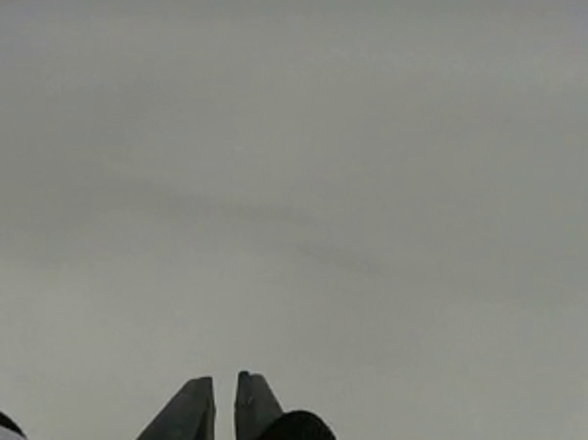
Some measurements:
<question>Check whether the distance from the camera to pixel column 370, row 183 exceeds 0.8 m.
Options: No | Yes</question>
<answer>No</answer>
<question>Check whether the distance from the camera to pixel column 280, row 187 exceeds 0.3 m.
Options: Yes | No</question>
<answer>Yes</answer>
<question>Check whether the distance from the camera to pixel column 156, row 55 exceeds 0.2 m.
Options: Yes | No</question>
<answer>Yes</answer>
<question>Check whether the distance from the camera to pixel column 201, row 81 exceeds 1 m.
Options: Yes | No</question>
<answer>No</answer>
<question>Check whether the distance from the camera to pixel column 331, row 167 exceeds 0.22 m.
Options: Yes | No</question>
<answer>Yes</answer>
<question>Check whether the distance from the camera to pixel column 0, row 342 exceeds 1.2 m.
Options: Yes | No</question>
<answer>No</answer>
